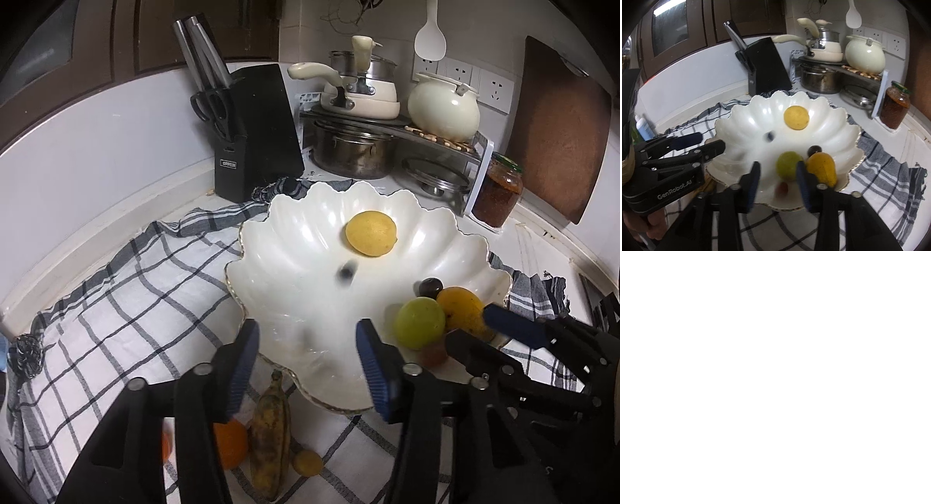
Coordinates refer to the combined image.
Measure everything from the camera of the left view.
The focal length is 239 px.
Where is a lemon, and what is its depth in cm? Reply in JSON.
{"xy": [371, 233], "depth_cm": 26.0}
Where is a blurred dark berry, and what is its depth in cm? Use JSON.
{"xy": [346, 271], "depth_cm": 27.5}
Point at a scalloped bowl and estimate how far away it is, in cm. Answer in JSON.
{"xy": [445, 233], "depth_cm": 27.3}
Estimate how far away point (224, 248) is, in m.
0.303
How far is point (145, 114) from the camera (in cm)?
25.2
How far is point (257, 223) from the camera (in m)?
0.240
